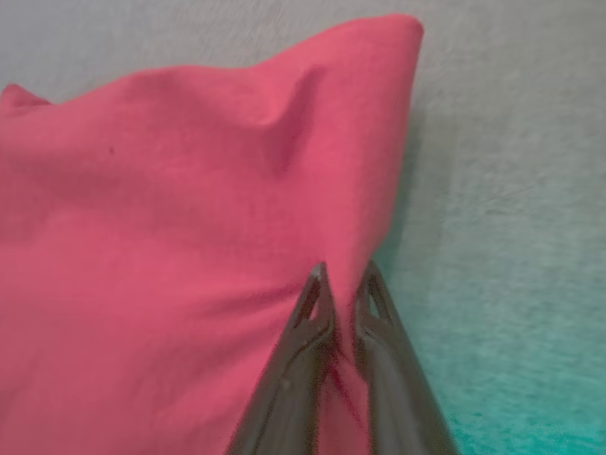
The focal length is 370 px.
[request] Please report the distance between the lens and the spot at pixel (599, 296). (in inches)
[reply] 3.2
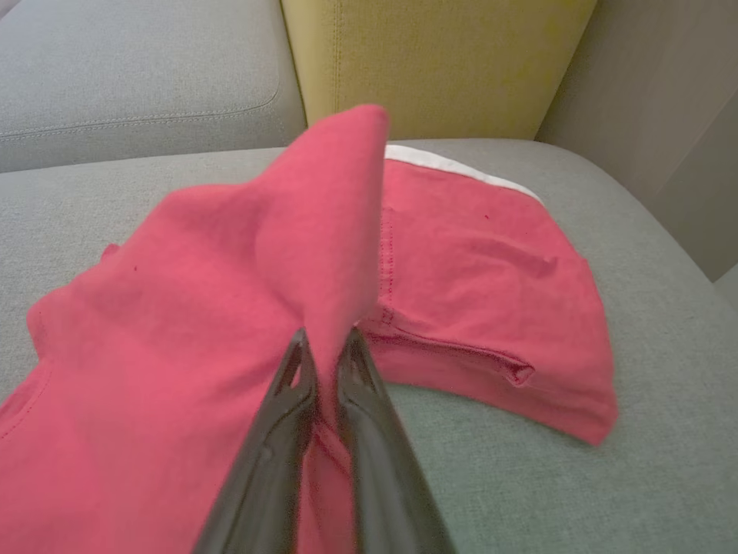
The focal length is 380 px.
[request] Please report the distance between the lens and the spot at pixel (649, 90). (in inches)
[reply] 16.6
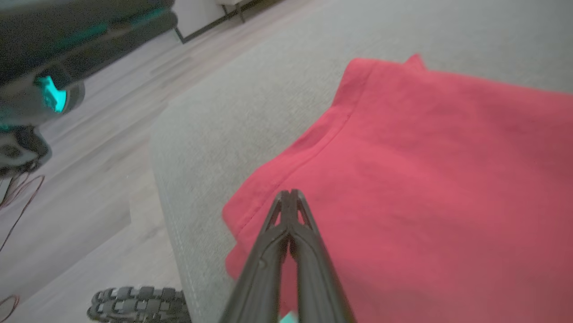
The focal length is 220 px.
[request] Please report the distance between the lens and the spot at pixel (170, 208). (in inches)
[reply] 8.4
